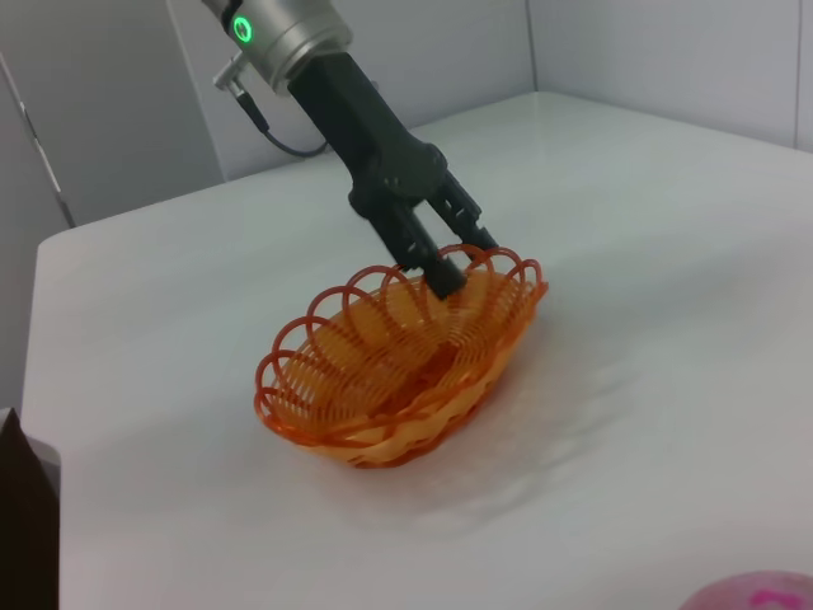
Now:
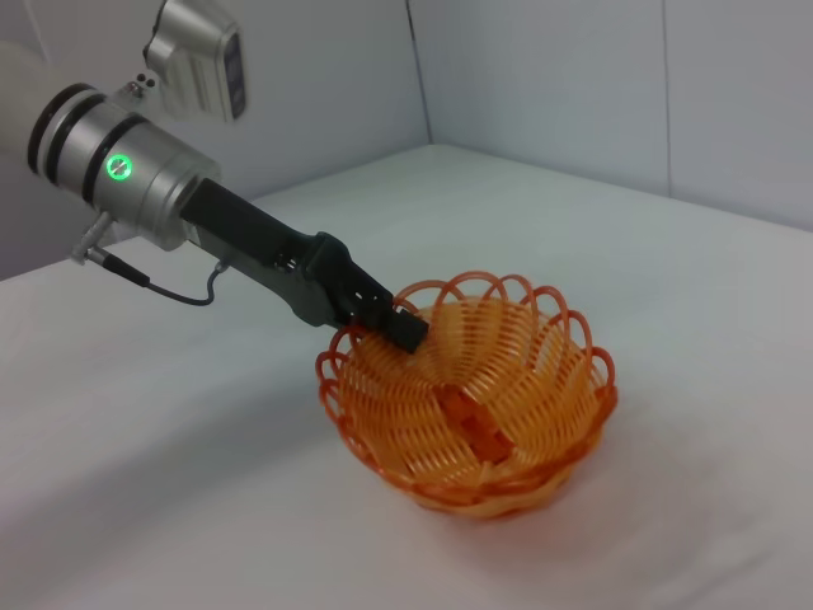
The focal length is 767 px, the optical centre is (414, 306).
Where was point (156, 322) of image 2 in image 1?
[266, 254]
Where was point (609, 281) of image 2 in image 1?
[726, 229]
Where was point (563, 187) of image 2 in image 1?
[676, 135]
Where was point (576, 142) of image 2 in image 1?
[692, 88]
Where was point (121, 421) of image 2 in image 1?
[236, 342]
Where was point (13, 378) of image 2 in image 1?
[134, 300]
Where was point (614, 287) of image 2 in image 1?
[731, 235]
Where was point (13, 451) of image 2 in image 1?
[137, 365]
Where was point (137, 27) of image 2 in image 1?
out of view
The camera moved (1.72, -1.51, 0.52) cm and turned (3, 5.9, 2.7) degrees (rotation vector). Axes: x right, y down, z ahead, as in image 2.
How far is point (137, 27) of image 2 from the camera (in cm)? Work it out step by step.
In image 1: out of view, so can't triangulate
Estimated depth: about 78.7 cm
